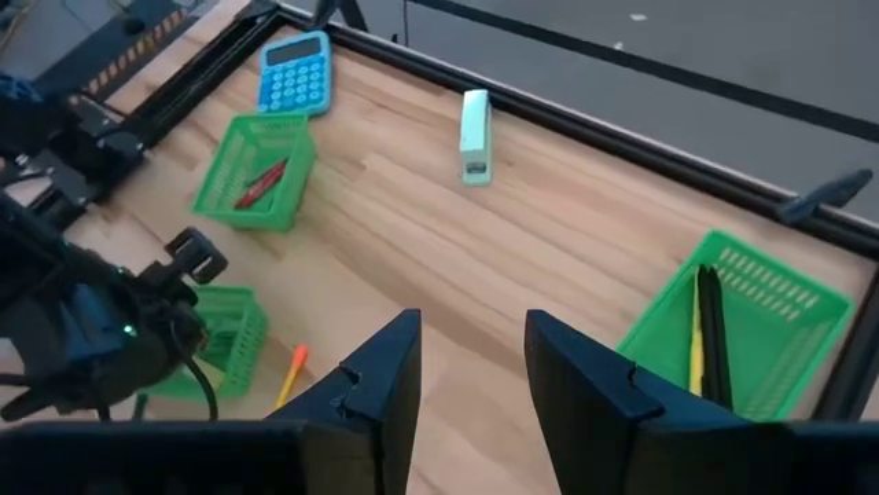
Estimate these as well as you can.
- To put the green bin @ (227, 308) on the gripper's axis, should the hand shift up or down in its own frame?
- down
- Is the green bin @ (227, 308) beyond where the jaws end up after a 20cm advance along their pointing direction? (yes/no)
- yes
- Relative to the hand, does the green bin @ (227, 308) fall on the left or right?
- left
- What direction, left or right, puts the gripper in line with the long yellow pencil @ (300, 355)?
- left
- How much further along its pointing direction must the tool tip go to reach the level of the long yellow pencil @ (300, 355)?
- about 11.9in
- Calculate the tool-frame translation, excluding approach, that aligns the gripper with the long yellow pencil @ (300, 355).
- 6.0in left, then 8.3in down
